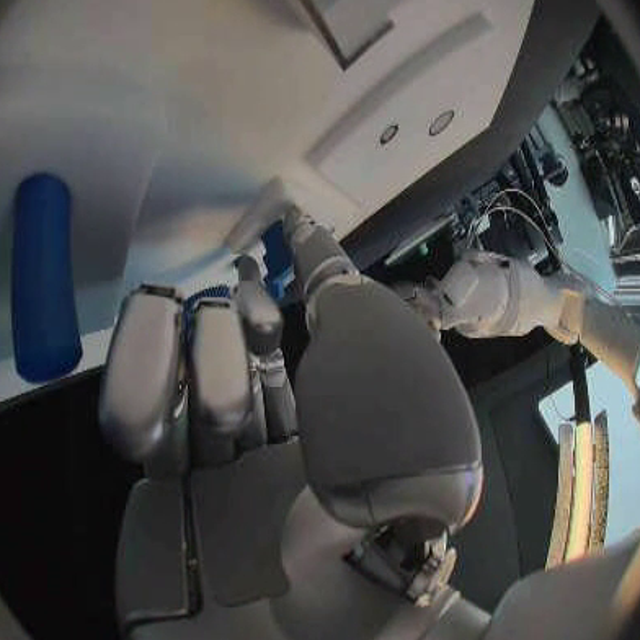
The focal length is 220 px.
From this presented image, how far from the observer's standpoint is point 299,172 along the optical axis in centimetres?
10.7

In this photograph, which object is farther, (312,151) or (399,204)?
(399,204)

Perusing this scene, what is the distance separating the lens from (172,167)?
0.190ft

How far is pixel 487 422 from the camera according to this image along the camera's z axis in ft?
6.325

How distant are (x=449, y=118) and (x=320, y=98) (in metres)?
0.110

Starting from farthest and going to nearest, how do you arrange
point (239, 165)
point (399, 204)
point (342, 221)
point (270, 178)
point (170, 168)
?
point (399, 204), point (342, 221), point (270, 178), point (239, 165), point (170, 168)

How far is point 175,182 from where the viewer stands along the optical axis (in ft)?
0.210

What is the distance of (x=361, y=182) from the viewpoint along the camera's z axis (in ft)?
0.474

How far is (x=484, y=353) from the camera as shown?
2.176m

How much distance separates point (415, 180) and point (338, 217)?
101 mm

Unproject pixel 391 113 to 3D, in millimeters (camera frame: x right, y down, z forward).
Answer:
(38, -83, 90)

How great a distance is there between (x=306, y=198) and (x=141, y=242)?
9.6 cm

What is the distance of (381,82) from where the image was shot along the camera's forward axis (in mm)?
75

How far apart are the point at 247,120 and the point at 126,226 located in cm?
5.4

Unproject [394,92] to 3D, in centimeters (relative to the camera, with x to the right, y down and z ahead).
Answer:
(3.6, -8.4, 7.8)

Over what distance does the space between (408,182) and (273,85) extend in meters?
0.186

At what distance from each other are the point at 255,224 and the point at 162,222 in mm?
53

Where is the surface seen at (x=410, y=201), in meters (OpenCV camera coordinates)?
(0.124, -0.126, 0.268)

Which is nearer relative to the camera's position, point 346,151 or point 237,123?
point 237,123

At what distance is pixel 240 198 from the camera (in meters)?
0.099

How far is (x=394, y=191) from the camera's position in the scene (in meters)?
0.202

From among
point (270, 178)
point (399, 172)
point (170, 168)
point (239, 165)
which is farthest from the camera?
point (399, 172)

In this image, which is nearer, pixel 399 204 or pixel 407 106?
pixel 407 106
